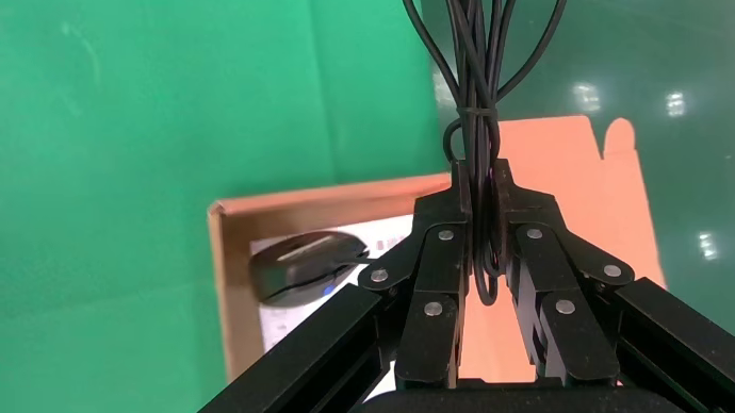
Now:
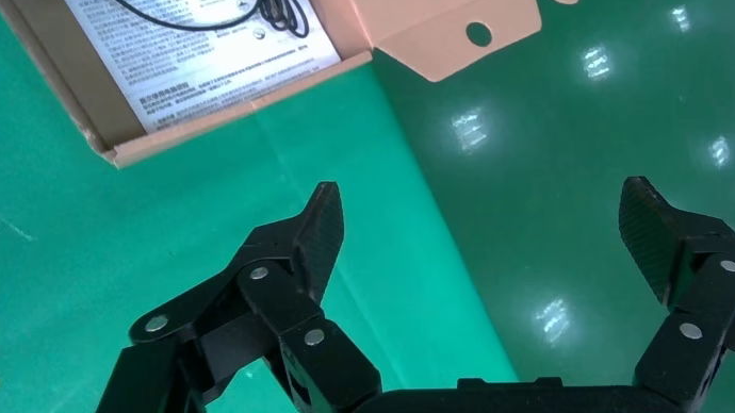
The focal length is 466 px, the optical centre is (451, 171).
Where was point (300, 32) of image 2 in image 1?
hidden
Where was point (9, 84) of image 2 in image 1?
out of view
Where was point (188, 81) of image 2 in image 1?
out of view
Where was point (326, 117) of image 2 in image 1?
out of view
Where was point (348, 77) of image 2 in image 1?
out of view
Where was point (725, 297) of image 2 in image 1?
on the gripper
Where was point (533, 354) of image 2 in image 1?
out of view
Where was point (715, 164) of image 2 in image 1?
out of view
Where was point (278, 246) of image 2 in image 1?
on the gripper
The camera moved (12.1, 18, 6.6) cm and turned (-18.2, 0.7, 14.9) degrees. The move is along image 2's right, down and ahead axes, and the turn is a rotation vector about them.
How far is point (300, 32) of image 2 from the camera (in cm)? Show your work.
Same point in image 1: hidden, so can't triangulate
Estimated depth ≈ 37.0 cm
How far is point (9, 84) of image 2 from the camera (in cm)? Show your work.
Same point in image 1: out of view, so can't triangulate
Estimated depth ≈ 26.8 cm
